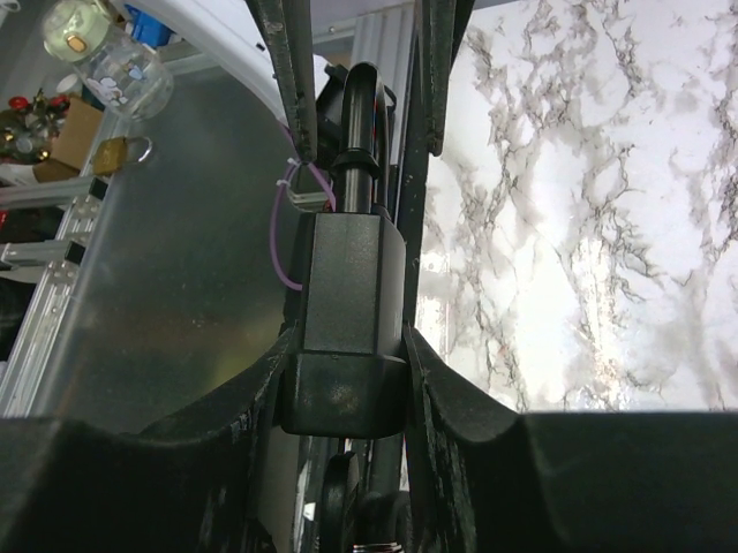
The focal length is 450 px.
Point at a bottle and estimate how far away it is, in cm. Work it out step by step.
Position in the image: (123, 74)
Endpoints: (84, 82), (127, 36)
Size in pixels = sqrt((127 - 84)^2 + (82 - 36)^2) = 63 px
Real size: about 9.9 cm
Distance from the camera = focal length * real size / size in pixels = 450 * 9.9 / 63 = 70.7 cm
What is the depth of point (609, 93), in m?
0.501
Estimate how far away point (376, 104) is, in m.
0.124
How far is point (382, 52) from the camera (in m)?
0.648
